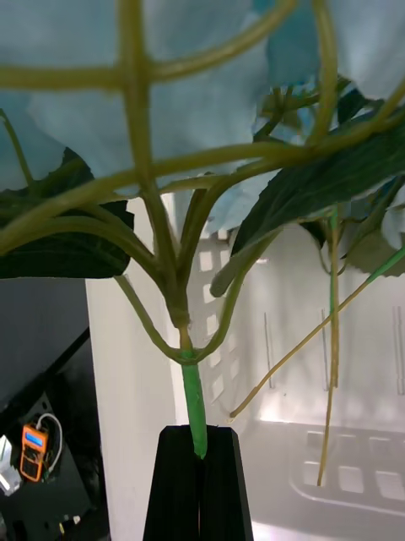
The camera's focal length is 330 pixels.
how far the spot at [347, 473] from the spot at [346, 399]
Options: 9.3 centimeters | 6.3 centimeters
6.3 centimeters
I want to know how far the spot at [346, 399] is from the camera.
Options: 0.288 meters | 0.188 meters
0.288 meters
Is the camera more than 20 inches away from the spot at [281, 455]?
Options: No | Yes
No
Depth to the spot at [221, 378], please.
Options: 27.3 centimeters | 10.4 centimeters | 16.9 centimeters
27.3 centimeters
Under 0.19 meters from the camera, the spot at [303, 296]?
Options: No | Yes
No
